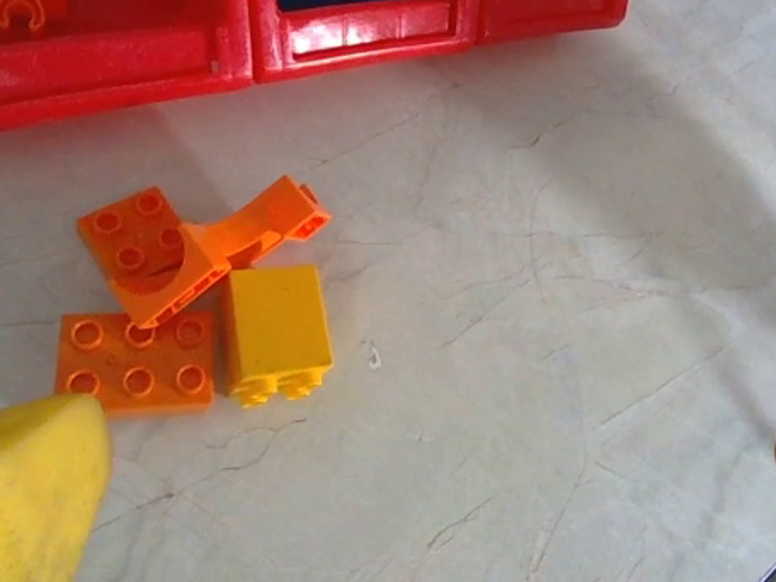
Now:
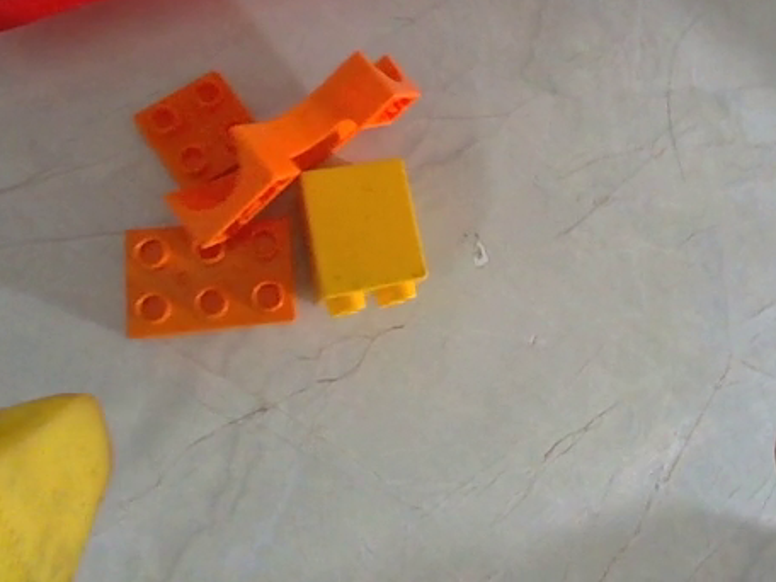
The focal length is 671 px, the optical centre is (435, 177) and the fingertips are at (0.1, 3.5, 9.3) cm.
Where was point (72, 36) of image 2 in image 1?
[28, 149]
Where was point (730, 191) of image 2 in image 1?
[582, 317]
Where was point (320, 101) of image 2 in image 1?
[251, 213]
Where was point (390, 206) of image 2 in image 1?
[304, 303]
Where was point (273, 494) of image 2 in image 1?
[171, 579]
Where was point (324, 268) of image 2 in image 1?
[244, 353]
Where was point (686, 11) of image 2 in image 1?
[544, 171]
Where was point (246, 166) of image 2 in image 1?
[188, 256]
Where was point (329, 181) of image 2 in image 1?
[253, 279]
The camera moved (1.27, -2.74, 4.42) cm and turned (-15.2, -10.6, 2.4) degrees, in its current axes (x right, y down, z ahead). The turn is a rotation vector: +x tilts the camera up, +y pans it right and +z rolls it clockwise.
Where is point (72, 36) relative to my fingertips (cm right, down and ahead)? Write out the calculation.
Match in image 1: (28, 149)
Lens distortion: small
Without the rotation = (28, 149) rotated by (15.2, 10.6, -2.4) degrees = (165, -11)
Parallax in x = 165 - 72 = 93 px
Pixels from centre = 165 - 435 = -270 px
Depth = (focal length * move right - pixels from centre * move ahead) / parallax = (671 * 1.27 - (-270) * 4.42) / 93 = (852.17 - (-1193.4)) / 93 = 2045.57 / 93 = 22.0 cm
Right of the camera: about -12.1 cm
Down from the camera: about -4.7 cm
From the fingertips = (right, down, depth) - fingertips = (-12.1, -4.7, 22.0) - (0.1, 3.5, 9.3) = (-12.2, -8.2, 12.7) cm
Is that point where the fingertips would close? no
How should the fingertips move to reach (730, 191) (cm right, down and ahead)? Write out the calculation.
Match in image 1: (582, 317)
Lens distortion: small
Without the rotation = (582, 317) rotated by (15.2, 10.6, -2.4) degrees = (718, 130)
Parallax in y = 130 - 191 = -61 px
Pixels from centre = 130 - 177 = -47 px
Depth = (focal length * move down - pixels from centre * move ahead) / parallax = (671 * (-2.74) - (-47) * 4.42) / (-61) = (-1838.54 - (-207.74)) / (-61) = -1630.8 / (-61) = 26.7 cm
Right of the camera = (x - centre x) * depth / focal length = (730 - 435) * 26.7 / 671 = 11.7 cm
Down from the camera = (y - centre y) * depth / focal length = (191 - 177) * 26.7 / 671 = 0.6 cm
From the fingertips = (right, down, depth) - fingertips = (11.7, 0.6, 26.7) - (0.1, 3.5, 9.3) = (11.6, -2.9, 17.4) cm
Is that point where the fingertips would close? no
